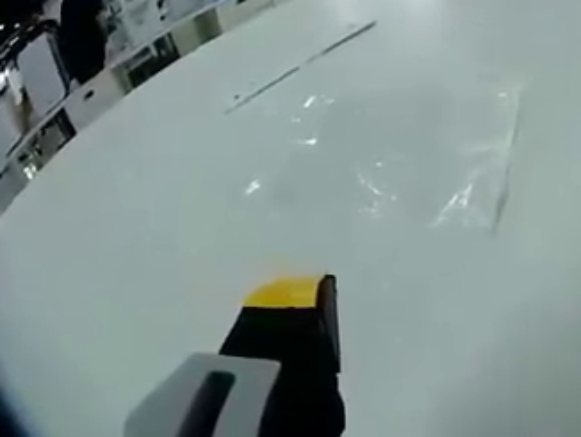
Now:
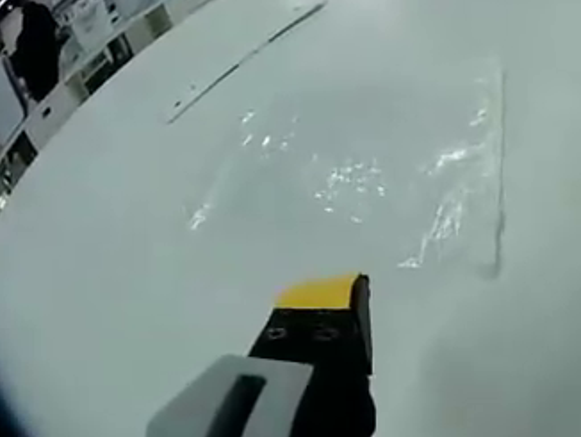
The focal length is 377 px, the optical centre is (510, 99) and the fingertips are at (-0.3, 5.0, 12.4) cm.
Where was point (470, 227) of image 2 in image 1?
[480, 219]
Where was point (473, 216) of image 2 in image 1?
[483, 210]
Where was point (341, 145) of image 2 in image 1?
[380, 146]
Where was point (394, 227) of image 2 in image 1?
[416, 218]
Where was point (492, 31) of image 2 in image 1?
[519, 56]
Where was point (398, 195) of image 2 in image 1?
[424, 190]
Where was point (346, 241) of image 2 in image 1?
[376, 224]
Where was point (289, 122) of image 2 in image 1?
[335, 124]
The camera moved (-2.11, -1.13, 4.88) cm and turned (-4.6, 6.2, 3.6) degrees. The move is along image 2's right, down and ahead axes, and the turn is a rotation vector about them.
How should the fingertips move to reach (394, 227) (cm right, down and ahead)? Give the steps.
Same point in image 1: (416, 218)
Lens distortion: too large to triangulate
Depth by eye ≈ 19.1 cm
Right of the camera ≈ -6.4 cm
Down from the camera ≈ 7.0 cm
From the fingertips = (right, down, depth) − fingertips = (-6.4, 7.0, 19.1) − (-0.3, 5.0, 12.4) = (-6.1, 2.0, 6.7) cm
Between the fingers? no
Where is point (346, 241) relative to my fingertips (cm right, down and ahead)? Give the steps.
Same point in image 1: (376, 224)
Lens distortion: too large to triangulate
Depth by eye ≈ 18.5 cm
Right of the camera ≈ -9.1 cm
Down from the camera ≈ 7.9 cm
From the fingertips = (right, down, depth) − fingertips = (-9.1, 7.9, 18.5) − (-0.3, 5.0, 12.4) = (-8.8, 2.9, 6.1) cm
Between the fingers? no
